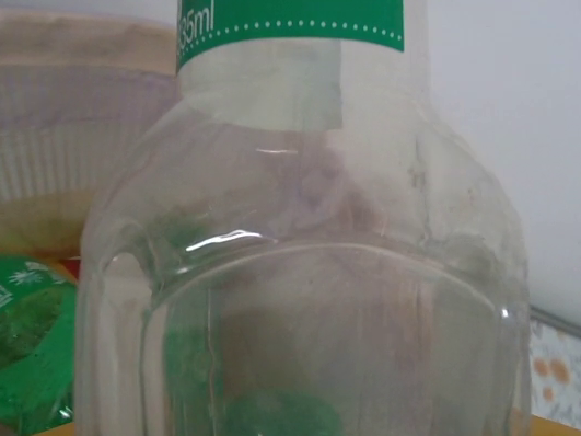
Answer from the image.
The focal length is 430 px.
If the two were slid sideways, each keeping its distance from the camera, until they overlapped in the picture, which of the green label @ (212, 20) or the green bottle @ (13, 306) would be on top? the green label
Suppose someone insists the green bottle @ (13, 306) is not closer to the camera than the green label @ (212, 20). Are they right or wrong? right
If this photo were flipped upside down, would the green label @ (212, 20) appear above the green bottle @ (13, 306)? no
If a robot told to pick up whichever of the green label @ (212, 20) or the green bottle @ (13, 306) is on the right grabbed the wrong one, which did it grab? the green bottle
